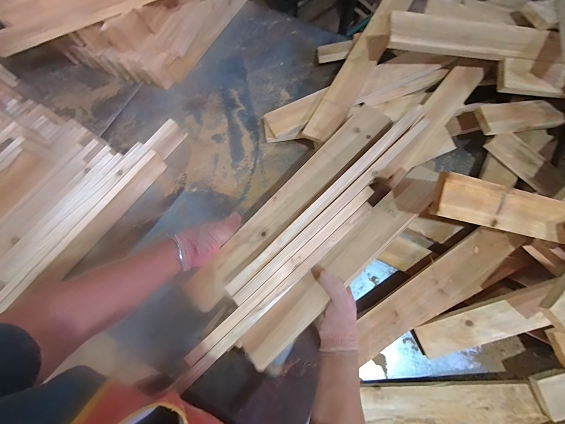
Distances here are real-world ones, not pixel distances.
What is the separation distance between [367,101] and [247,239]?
45.6 centimetres

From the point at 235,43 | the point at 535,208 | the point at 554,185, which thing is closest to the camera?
the point at 535,208

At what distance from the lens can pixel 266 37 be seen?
2.477 ft

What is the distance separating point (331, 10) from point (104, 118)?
1774 millimetres

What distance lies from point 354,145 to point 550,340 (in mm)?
515

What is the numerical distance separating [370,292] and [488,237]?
273mm

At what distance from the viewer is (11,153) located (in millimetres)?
524

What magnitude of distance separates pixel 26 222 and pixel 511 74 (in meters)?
1.133

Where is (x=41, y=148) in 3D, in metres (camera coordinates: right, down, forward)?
(-0.567, -0.150, 0.584)

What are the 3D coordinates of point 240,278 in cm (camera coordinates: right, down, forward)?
(-7.0, 11.2, 42.1)

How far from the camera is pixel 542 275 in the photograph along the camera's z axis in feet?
1.670

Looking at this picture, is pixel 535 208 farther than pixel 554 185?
No

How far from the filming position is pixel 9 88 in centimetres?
76.5

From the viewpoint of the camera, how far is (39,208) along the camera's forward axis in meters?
0.562

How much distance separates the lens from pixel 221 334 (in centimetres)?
41.3

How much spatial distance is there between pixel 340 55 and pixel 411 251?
559 mm

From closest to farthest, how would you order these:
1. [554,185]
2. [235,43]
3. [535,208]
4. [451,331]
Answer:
[535,208]
[451,331]
[554,185]
[235,43]

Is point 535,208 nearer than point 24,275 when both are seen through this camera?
Yes

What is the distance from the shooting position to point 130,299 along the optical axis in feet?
1.222

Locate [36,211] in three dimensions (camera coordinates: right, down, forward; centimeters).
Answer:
(-55.4, 0.0, 55.9)

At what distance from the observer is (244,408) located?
51.5 cm

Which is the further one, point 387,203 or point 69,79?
point 69,79

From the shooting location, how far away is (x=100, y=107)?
735mm
